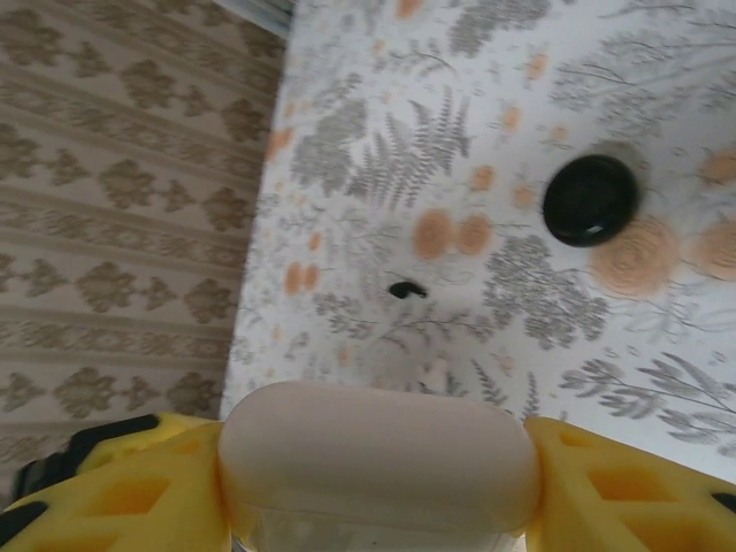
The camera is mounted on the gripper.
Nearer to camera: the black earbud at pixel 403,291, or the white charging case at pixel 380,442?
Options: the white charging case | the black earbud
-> the white charging case
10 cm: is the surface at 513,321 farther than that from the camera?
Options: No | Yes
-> Yes
